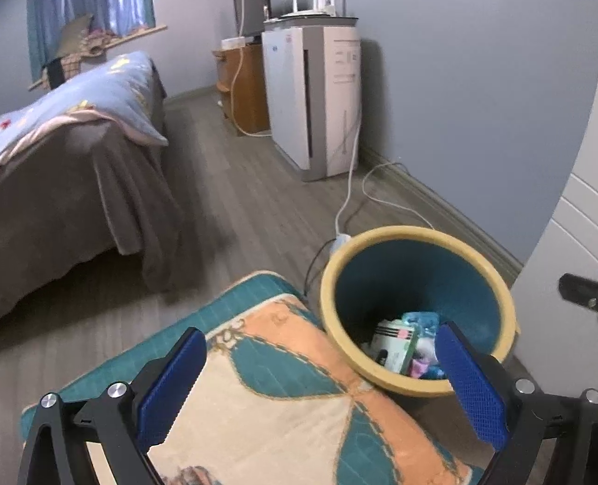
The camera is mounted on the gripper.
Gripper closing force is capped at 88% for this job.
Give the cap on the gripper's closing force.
88%
Has the white air purifier near 317,95 got more than 0.44 meters of space between it and the camera? Format: JSON
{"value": true}
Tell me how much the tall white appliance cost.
Can't tell from the photo.
Along the viewing direction, how far away is the surface at 108,259? Report lengths in metres. Format: JSON
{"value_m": 0.808}
Could you check if the patterned rug near 285,429 is closer to the camera than 0.1 meters? Format: JSON
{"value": false}
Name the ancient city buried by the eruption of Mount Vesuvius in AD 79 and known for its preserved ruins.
Pompeii
which is nearer, the surface at 348,148 or the surface at 371,250
Format: JSON
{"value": "surface at 371,250"}
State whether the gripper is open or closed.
It is open.
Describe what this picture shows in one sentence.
A gripper with blue pads reaches into a bedroom with a bed on the left, a patterned cushion or mat in front, a yellow-rimmed bin holding some items, and a tall white appliance against the wall.
